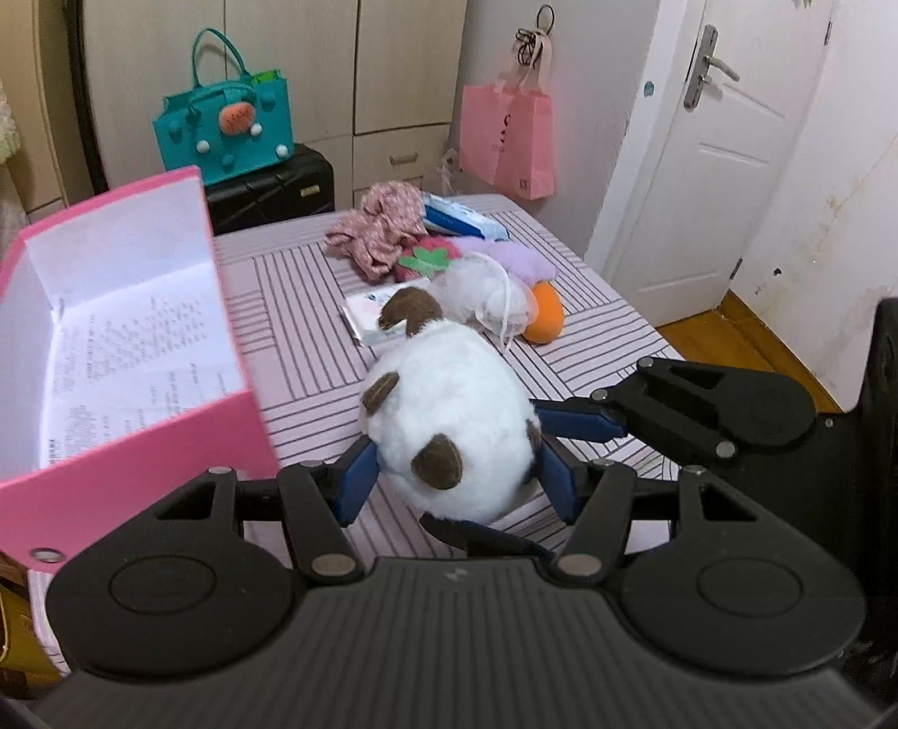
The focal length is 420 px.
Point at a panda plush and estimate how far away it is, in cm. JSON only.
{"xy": [450, 419], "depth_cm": 14.1}
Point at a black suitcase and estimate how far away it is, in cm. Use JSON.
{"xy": [297, 185], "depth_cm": 87.3}
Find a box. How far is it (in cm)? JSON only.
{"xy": [126, 391], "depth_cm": 25.9}
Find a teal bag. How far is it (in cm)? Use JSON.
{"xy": [225, 127], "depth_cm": 67.9}
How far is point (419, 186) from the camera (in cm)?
135.6
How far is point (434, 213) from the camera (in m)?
0.440
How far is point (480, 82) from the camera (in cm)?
107.5
